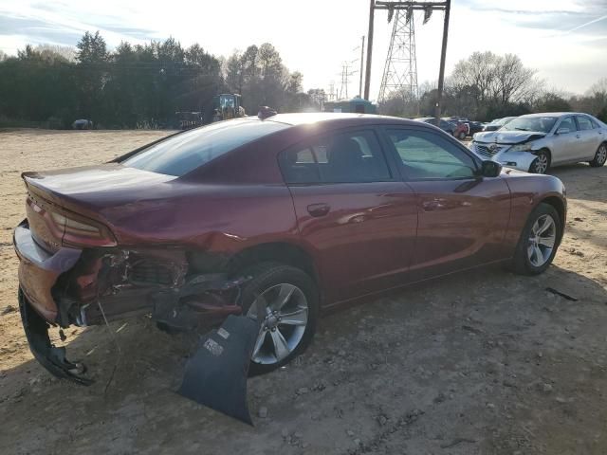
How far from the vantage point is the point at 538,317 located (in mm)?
3967

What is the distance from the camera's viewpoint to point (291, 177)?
10.3 ft

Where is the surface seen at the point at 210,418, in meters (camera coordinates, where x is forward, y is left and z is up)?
(2.69, 0.52, -1.07)

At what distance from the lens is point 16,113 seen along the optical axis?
51.2 meters

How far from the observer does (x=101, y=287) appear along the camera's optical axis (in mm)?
2553

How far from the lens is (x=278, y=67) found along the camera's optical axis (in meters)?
75.1

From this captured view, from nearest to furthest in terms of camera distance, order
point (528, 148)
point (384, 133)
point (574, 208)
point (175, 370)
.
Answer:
point (175, 370), point (384, 133), point (574, 208), point (528, 148)

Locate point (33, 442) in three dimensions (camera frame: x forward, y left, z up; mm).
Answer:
(2486, 1393, -1109)

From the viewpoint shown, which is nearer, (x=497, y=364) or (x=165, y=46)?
(x=497, y=364)

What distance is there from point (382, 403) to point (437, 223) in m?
1.56

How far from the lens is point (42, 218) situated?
2.79 meters

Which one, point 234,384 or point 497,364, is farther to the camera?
point 497,364

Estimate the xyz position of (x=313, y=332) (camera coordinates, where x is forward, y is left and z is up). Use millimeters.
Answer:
(3289, -68, -716)

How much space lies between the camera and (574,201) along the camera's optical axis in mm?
8633

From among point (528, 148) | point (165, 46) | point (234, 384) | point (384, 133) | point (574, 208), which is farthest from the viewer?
point (165, 46)

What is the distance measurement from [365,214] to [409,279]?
0.76 metres

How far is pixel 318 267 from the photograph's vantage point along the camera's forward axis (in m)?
3.25

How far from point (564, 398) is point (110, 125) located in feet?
183

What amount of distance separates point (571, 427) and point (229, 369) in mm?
1895

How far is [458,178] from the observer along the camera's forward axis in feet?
13.3

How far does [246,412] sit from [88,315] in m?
0.98

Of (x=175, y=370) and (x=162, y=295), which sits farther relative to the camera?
(x=175, y=370)

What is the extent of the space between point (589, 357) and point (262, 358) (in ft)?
7.45
